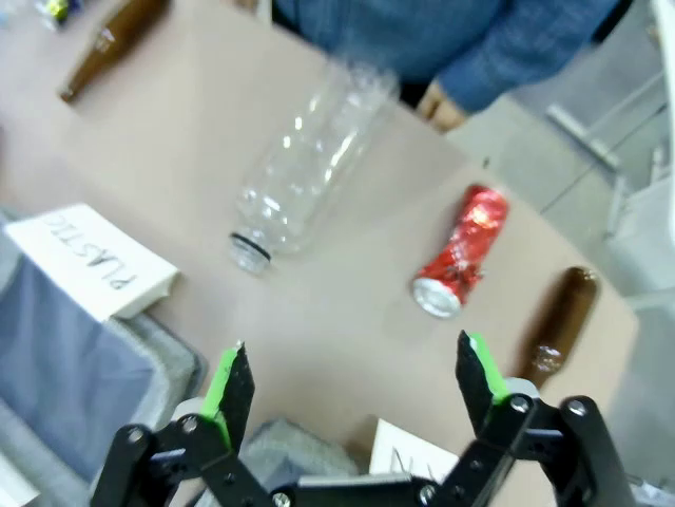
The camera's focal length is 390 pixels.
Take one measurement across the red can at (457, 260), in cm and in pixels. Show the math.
Real size ~ 13.7 cm
Edge pixels: (428, 311), (498, 192)
Apparent size = sqrt((498 - 428)**2 + (311 - 192)**2) = 138 px
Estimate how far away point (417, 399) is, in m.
0.355
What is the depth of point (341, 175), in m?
0.389
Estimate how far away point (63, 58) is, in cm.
37.0
